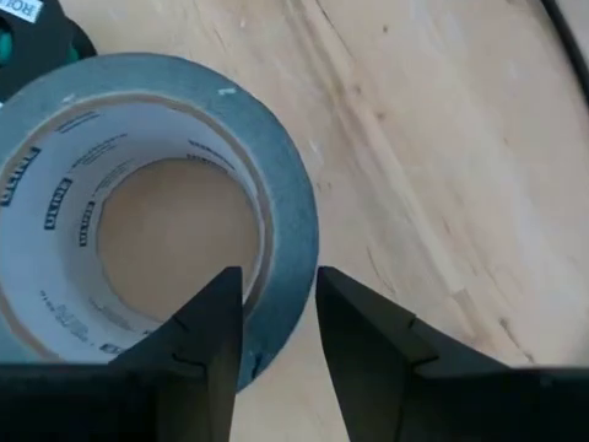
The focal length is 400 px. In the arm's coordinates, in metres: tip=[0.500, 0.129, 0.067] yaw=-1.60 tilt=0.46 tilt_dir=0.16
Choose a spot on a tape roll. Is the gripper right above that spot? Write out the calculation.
Tape roll: pixel (135, 210)
Going straight down, the gripper lands at: (282, 285)
Error right in the image ≈ -0.067 m
Error up in the image ≈ 0.028 m
Image right, in the arm's axes = (cos(yaw), sin(yaw)) = (cos(-1.60), sin(-1.60)) = (-0.029, -1.000)
Image up, in the arm's axes = (-sin(yaw), cos(yaw)) = (1.000, -0.029)
Move = error right × image right + error up × image up = -0.067 × (-0.029, -1.000) + 0.028 × (1.000, -0.029) = (0.030, 0.066) m
Goal = tip + move = (0.500, 0.129) + (0.030, 0.066) = (0.530, 0.195) m
Length of the move = √(0.030² + 0.066²) = 0.072 m
Lined up (within 0.02 m)? 0.072 ≥ 0.02, so no
